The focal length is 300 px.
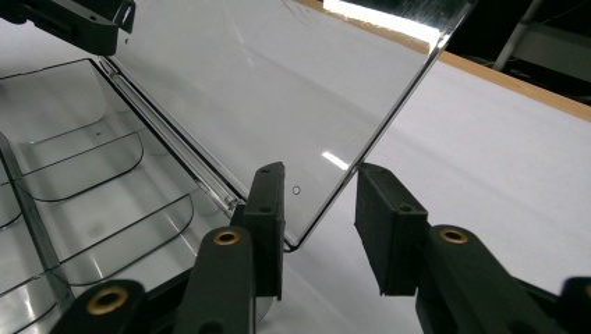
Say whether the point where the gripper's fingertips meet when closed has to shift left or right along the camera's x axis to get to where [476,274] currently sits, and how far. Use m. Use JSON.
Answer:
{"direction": "right", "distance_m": 0.025}

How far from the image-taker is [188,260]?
0.144 m

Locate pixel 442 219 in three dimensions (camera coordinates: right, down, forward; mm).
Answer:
(87, 31, 177)

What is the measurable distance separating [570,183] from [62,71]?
0.336 m

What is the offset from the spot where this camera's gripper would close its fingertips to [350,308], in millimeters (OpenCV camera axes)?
(17, 58, 26)

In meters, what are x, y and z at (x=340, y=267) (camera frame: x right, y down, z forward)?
(0.023, 0.051, 0.151)

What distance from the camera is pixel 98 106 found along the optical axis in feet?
0.669

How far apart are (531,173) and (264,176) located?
21.2 centimetres

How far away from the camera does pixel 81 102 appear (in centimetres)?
19.5

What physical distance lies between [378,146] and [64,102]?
0.682 feet

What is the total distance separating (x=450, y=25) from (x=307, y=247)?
116mm

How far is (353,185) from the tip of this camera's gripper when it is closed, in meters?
0.082

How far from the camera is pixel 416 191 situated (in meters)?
0.191

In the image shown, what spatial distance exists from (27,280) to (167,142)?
8.4cm

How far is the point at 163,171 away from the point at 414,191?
0.155m

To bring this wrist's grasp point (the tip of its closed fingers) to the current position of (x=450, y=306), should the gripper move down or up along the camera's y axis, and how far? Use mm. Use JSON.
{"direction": "down", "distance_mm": 20}

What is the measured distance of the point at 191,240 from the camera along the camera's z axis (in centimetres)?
15.1

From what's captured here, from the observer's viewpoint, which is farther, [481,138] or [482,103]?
[482,103]

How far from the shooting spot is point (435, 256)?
0.064 m

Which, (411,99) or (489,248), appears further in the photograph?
(411,99)

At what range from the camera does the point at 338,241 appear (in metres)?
0.162

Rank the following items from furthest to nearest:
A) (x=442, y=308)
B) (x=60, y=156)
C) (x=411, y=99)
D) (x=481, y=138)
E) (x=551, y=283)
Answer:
(x=411, y=99)
(x=481, y=138)
(x=60, y=156)
(x=551, y=283)
(x=442, y=308)

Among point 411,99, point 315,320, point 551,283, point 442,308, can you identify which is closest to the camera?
point 442,308

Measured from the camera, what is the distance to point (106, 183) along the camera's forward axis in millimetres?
175

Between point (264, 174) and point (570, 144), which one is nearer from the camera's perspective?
point (264, 174)

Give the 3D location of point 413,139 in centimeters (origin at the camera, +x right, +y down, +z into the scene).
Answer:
(8.9, -2.0, 22.6)

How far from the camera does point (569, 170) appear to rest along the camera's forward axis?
0.216 metres
